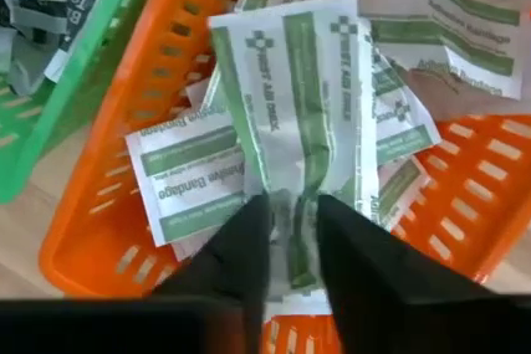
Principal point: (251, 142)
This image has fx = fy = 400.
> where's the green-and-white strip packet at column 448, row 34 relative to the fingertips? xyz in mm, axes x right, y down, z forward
(46, -50, 11)
